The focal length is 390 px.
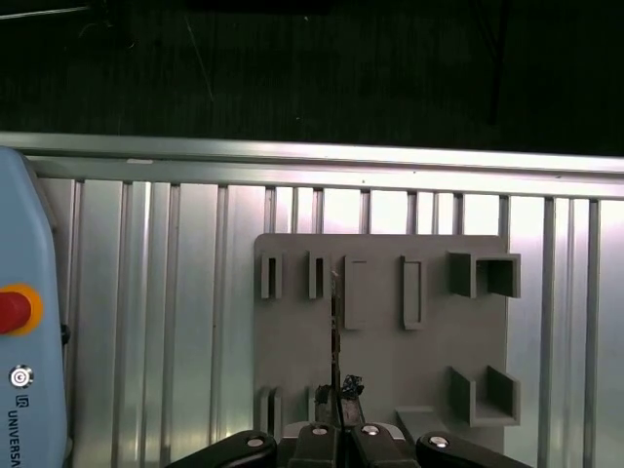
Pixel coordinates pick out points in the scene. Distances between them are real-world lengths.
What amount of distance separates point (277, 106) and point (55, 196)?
0.893 meters

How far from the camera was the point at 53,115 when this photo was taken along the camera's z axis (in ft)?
3.658

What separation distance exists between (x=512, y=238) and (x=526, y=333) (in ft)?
0.267

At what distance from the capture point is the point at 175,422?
0.314m

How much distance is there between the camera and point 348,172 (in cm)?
32.1

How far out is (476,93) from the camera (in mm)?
1147

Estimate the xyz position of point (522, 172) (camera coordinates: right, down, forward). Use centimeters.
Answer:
(17.9, -5.6, 32.6)

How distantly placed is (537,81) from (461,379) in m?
1.191

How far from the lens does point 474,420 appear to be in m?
0.277

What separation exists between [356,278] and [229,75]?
1003 millimetres

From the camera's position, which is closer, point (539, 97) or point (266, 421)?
point (266, 421)

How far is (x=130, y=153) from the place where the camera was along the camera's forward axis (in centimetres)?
31.7

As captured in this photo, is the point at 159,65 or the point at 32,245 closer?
the point at 32,245

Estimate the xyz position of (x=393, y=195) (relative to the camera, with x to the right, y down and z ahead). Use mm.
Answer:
(68, -36, 322)

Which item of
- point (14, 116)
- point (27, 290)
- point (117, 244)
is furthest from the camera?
point (14, 116)

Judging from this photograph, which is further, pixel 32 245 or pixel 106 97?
pixel 106 97

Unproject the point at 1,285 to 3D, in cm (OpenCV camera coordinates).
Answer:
(-22.6, 3.4, 27.7)

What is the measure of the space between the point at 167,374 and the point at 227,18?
3.678 feet

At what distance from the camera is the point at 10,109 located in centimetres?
111.1

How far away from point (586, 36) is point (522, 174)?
1.213 meters

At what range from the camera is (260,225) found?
317mm

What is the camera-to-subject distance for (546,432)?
1.059ft

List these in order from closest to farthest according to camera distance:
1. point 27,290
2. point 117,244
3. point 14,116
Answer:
point 27,290 < point 117,244 < point 14,116
